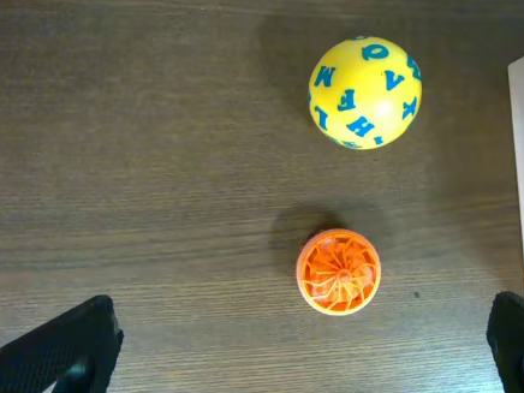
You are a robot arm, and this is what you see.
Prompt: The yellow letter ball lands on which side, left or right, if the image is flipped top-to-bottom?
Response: Right.

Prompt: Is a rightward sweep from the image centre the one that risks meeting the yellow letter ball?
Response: Yes.

